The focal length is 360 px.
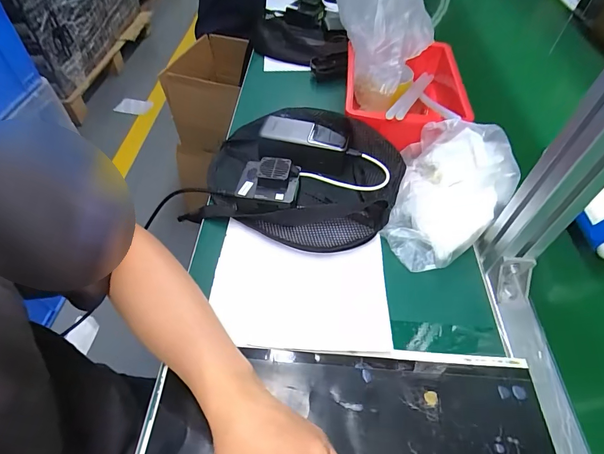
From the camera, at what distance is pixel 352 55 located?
66.2cm

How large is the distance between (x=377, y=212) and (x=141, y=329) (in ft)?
0.994

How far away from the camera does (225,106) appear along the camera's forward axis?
0.963m

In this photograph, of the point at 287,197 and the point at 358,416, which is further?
the point at 287,197

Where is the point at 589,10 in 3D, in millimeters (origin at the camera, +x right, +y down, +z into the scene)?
(679, -511, 887)

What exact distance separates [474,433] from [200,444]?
24.4 cm

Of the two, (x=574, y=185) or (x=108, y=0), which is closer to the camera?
(x=574, y=185)

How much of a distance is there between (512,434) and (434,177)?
0.294m

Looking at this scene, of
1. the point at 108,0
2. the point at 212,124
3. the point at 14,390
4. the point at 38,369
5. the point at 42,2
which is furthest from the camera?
the point at 108,0

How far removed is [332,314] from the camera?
0.554 metres

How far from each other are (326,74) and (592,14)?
2.260 ft

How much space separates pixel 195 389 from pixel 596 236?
0.463 metres

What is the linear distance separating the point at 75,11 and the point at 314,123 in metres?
1.926

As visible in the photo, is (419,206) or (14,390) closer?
(14,390)

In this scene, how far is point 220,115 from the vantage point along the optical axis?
99.2cm

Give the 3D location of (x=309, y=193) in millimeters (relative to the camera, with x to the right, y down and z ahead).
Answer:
(9, -46, 508)

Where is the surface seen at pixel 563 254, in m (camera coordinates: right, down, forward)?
(0.320, 0.033, 0.461)

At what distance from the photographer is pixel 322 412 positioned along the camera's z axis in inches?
13.38

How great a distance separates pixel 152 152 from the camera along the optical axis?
1189 mm

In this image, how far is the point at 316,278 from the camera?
52.5 cm

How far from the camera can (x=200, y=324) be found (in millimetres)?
339

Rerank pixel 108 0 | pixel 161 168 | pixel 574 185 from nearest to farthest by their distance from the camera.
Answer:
pixel 574 185 < pixel 161 168 < pixel 108 0

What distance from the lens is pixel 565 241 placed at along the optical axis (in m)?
0.451
